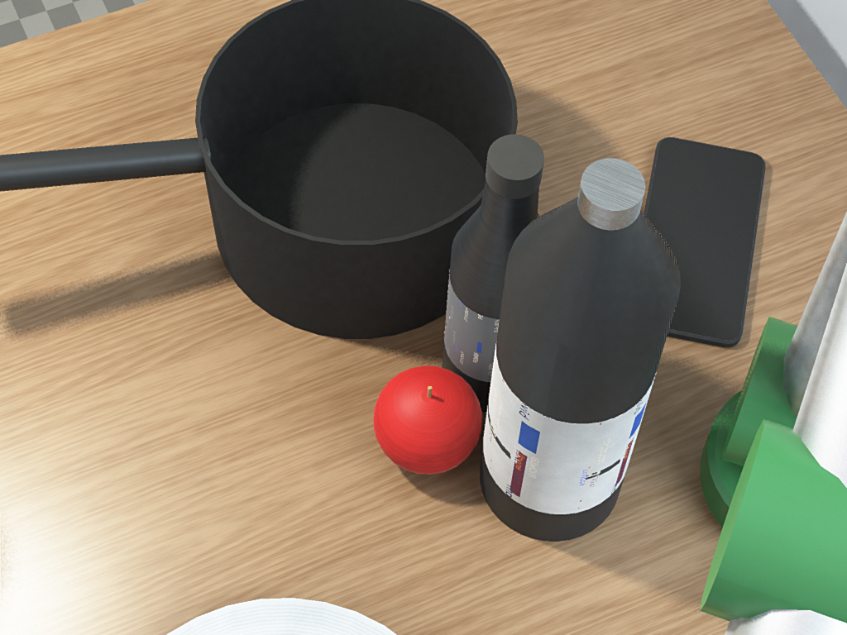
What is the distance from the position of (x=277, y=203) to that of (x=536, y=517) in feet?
0.965

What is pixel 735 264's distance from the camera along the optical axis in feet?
3.690

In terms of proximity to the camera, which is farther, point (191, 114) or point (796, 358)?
point (191, 114)

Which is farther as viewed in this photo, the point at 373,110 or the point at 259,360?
the point at 373,110

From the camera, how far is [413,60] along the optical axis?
1.142m

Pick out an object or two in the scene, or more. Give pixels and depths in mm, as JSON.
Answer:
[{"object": "pot", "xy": [329, 159], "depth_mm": 1164}]

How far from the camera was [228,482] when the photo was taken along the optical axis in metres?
1.040

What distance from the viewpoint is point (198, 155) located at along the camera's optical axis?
3.374ft

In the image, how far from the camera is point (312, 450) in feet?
3.455

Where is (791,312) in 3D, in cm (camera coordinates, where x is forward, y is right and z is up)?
(111.6, 24.3, 0.3)

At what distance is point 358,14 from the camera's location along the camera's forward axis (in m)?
1.114

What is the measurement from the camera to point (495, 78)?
108.1 cm

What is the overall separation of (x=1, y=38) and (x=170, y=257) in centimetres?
124.9

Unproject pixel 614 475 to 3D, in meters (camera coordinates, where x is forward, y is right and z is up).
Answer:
(0.974, 0.111, -0.091)

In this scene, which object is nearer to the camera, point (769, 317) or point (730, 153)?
point (769, 317)

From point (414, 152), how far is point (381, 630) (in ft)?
1.165

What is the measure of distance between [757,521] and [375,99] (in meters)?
0.575

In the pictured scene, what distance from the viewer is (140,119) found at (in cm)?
118.2
